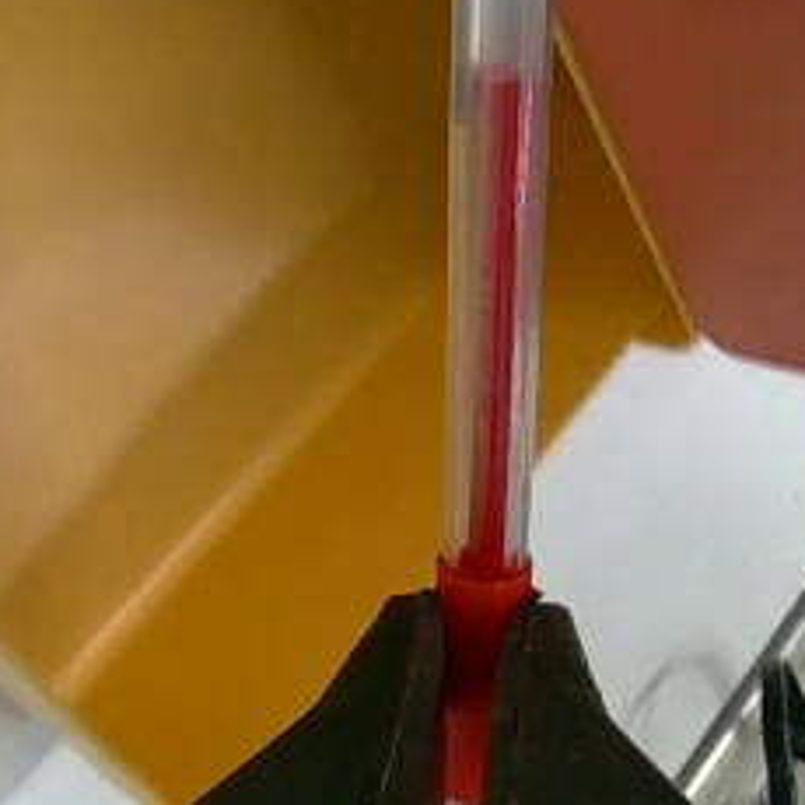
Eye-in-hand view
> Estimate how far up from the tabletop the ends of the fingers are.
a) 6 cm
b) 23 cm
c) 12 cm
c)
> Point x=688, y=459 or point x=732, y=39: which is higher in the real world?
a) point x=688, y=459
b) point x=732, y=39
b)
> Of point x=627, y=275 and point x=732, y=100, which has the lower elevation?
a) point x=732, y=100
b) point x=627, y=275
b)
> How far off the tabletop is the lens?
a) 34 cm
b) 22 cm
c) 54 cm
b)
